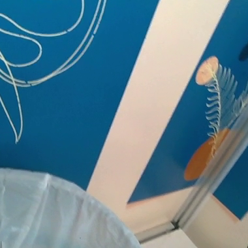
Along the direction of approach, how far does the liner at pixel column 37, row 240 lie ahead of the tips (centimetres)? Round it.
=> Approximately 18 cm.
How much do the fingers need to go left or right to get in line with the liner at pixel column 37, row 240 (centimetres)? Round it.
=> Just about 10 cm left.
